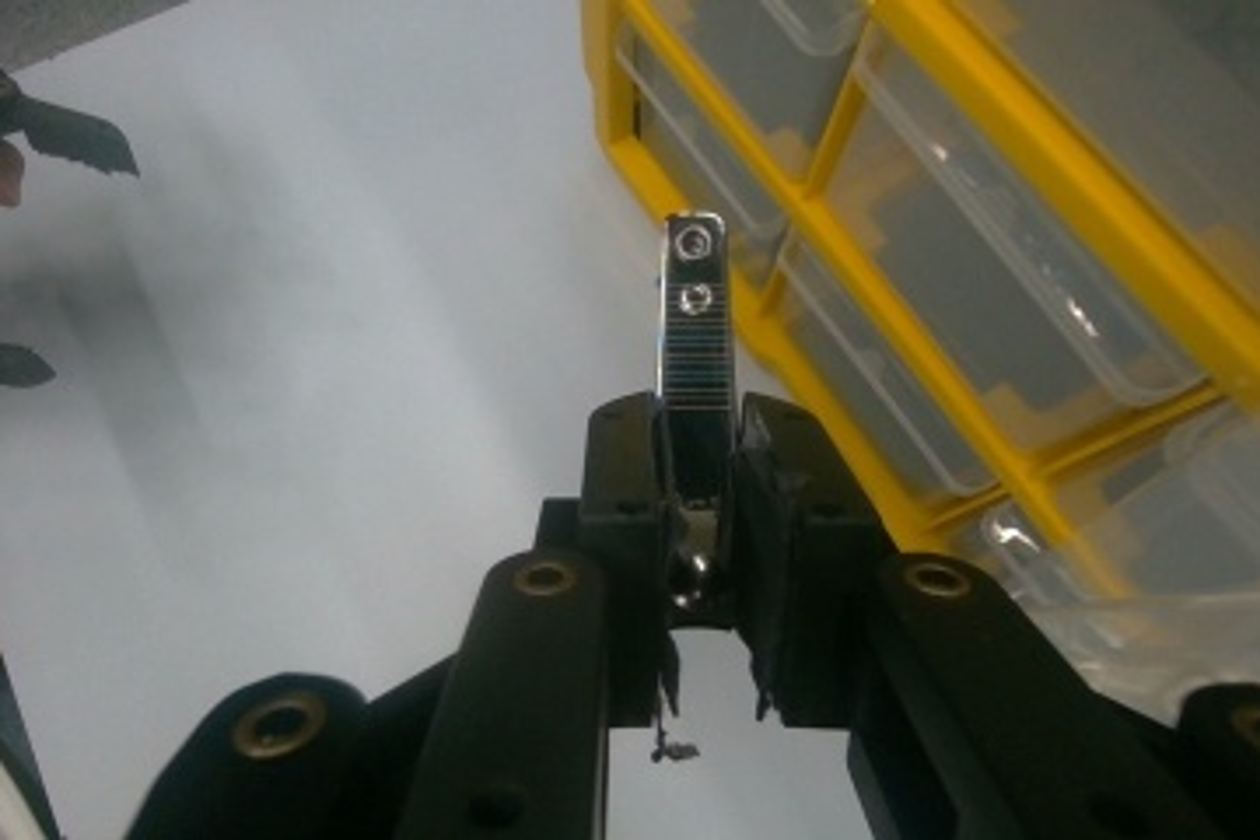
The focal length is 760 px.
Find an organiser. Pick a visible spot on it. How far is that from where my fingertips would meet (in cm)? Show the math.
Where the fingertips would meet: pixel (681, 463), depth ≈ 11.2 cm
Organiser: pixel (960, 201), depth ≈ 19.0 cm
Ahead = object depth − fingertip depth = 19.0 − 11.2 = 7.8 cm
Right of the fingertips ≈ 7.6 cm
Down from the fingertips ≈ -6.1 cm
Total distance = √(ahead² + right² + down²) = √(7.8² + 7.6² + (-6.1)²) = 12.5 cm
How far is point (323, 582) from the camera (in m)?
0.350
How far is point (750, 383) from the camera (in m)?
0.381
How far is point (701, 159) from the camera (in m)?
0.309
